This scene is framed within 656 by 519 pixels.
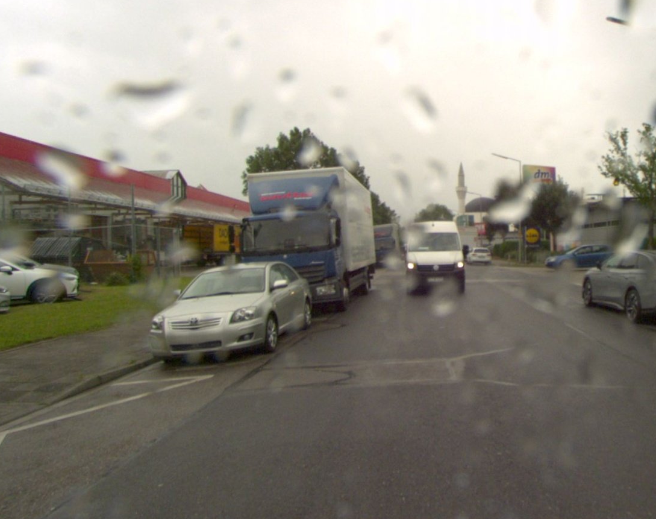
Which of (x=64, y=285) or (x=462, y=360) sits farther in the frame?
(x=64, y=285)

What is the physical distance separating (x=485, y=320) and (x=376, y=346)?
11.2 ft

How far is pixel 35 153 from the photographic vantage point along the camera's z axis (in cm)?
4188

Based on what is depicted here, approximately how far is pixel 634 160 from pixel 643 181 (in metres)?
1.88

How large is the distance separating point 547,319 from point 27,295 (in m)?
14.1

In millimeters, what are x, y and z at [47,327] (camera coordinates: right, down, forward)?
(-5603, 1398, 13065)

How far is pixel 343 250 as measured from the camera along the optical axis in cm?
1455

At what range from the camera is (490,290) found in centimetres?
1915

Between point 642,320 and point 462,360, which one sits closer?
point 462,360

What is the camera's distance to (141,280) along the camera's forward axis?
24.3 metres

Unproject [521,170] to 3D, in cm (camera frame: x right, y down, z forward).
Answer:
(1608, -726, 4237)

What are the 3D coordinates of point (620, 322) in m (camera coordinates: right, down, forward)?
(6.53, 1.41, 11.09)

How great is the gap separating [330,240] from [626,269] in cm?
684

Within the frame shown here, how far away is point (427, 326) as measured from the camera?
445 inches

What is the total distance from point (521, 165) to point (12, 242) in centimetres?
3351

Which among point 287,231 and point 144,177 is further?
point 144,177

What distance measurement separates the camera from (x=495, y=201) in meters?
64.1

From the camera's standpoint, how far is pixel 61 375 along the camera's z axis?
8.69m

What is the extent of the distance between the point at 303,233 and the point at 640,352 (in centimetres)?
901

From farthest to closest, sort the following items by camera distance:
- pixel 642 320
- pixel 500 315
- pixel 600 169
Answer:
pixel 600 169 → pixel 500 315 → pixel 642 320

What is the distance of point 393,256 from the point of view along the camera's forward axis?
4504cm

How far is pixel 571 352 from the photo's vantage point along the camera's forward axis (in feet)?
26.0

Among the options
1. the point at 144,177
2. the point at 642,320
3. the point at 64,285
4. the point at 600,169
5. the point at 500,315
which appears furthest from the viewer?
the point at 144,177
